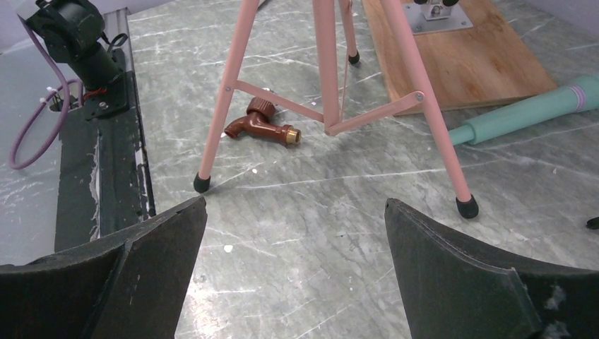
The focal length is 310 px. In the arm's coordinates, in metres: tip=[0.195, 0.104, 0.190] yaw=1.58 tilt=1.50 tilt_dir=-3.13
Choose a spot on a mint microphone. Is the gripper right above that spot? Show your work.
Mint microphone: pixel (523, 116)
Spot straight below the gripper: (322, 299)
Offset right in the picture ~ 0.254 m
Offset up in the picture ~ 0.196 m
Picture right, in the arm's axes = (cos(yaw), sin(yaw)) = (cos(1.58), sin(1.58)) = (-0.009, 1.000)
Picture up, in the arm's axes = (-sin(yaw), cos(yaw)) = (-1.000, -0.009)
Move = offset right * picture right + offset up * picture up = 0.254 * (-0.009, 1.000) + 0.196 * (-1.000, -0.009) = (-0.198, 0.252) m
New position = tip + move = (0.195, 0.104) + (-0.198, 0.252) = (-0.003, 0.356) m
Distance to move = sqrt((-0.198)**2 + 0.252**2) = 0.320 m
Lined up (within 0.02 m)? 0.320 >= 0.02, so no
